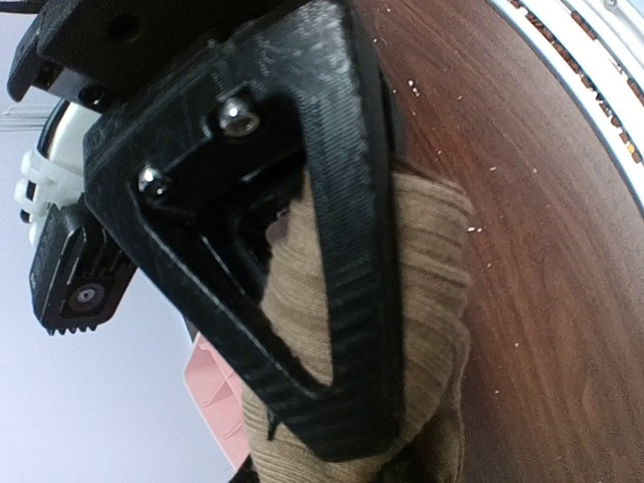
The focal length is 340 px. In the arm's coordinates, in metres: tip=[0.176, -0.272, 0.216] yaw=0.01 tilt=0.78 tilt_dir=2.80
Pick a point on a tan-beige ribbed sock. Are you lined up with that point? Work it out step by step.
Tan-beige ribbed sock: at (435, 208)
Spot straight below the gripper: (511, 285)
Offset right in the picture: about 0.030 m (measured parallel to the ground, though from here the point appears left of the landing spot)
Offset up in the picture: about 0.066 m
Picture right, in the arm's axes = (cos(yaw), sin(yaw)) = (cos(0.01), sin(0.01)) = (1.000, 0.010)
Picture up, in the arm's axes = (-sin(yaw), cos(yaw)) = (-0.010, 1.000)
Move = offset right * picture right + offset up * picture up = 0.030 * (1.000, 0.010) + 0.066 * (-0.010, 1.000) = (0.029, 0.066) m
New position = tip + move = (0.176, -0.272) + (0.029, 0.066) = (0.205, -0.206) m
Length of the move = sqrt(0.029^2 + 0.066^2) = 0.072 m
Lined up (within 0.02 m)? 0.072 >= 0.02, so no
